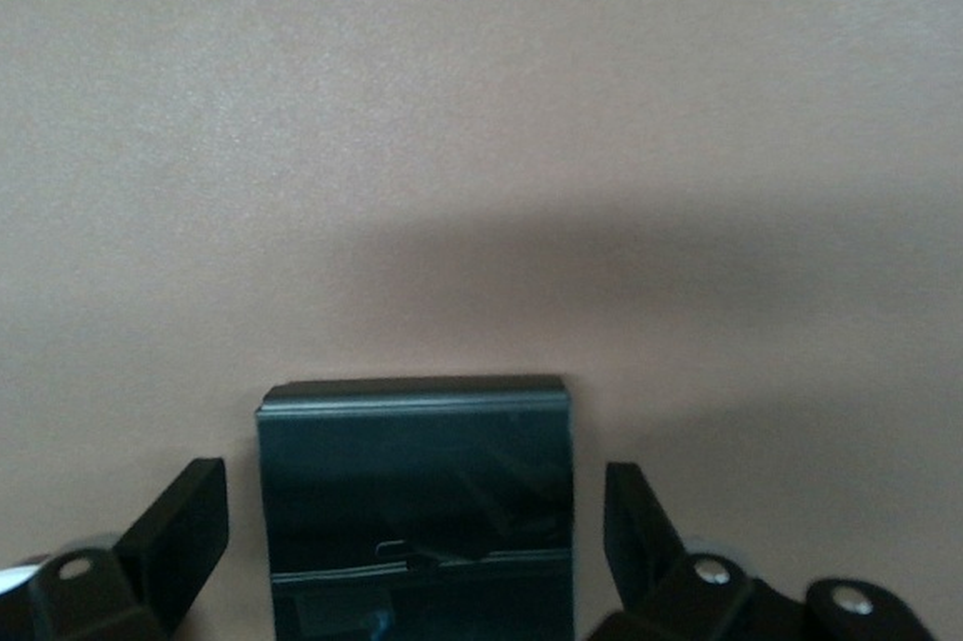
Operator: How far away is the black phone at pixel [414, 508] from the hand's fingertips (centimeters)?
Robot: 1.7
